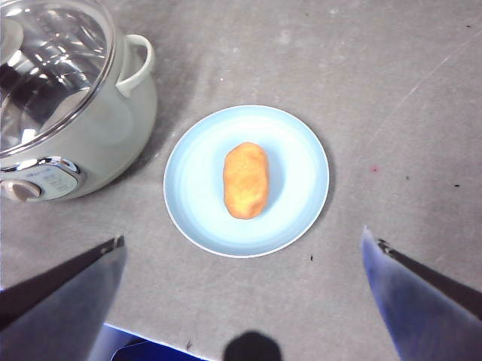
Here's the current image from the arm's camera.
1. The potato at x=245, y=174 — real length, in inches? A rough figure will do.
About 3 inches
